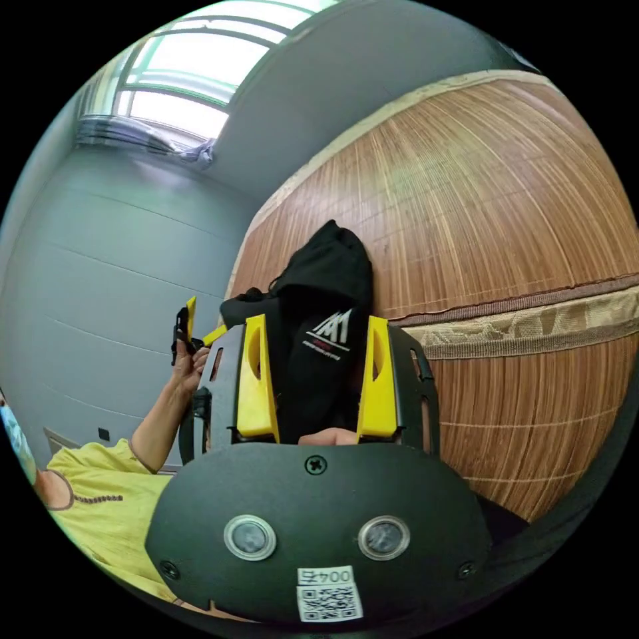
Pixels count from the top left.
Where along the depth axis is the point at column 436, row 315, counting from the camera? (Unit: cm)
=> 21.4 cm.
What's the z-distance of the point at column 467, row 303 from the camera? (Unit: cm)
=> 18.6 cm.
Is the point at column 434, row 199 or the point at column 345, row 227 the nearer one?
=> The point at column 434, row 199.
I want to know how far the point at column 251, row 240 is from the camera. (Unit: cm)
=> 105.2 cm.
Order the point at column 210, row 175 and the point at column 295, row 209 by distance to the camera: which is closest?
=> The point at column 295, row 209.
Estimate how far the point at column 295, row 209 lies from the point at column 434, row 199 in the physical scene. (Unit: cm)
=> 59.9 cm.
